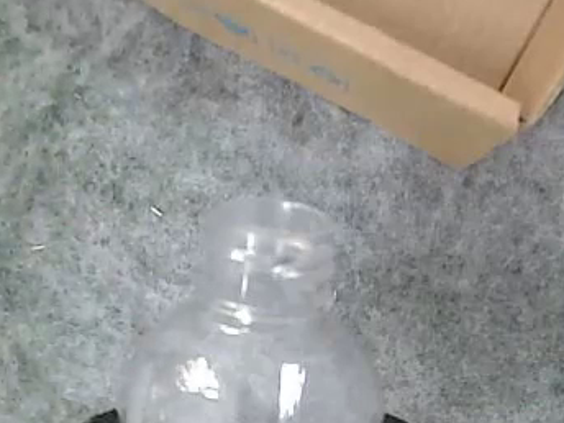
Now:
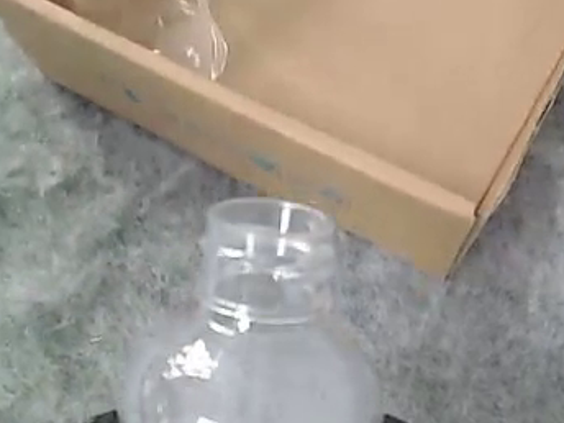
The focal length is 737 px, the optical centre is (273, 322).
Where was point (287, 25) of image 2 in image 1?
out of view
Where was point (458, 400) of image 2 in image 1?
[470, 315]
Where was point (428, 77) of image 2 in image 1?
out of view
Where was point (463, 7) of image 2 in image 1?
out of view
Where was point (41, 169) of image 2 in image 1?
out of view
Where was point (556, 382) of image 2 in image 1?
out of view
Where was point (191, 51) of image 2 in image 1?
out of view
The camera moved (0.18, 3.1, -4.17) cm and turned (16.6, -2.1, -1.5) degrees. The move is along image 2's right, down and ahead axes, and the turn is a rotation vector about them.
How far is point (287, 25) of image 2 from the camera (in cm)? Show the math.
Same point in image 1: out of view, so can't triangulate
Estimated depth ~ 26.6 cm
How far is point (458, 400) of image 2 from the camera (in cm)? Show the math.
Same point in image 1: (470, 315)
Lens distortion: small
Corrected for the turn = (470, 315) rotated by (-16.6, 2.1, 1.5) degrees = (506, 541)
Shift in y = 541 - 400 = 141 px
Pixels from centre = 541 - 322 = 219 px
Depth = (focal length * move down - pixels from centre * move ahead) / shift = (737 * 3.1 - 219 * (-4.17)) / 141 = (2284.7 - (-913.23)) / 141 = 3197.93 / 141 = 22.7 cm
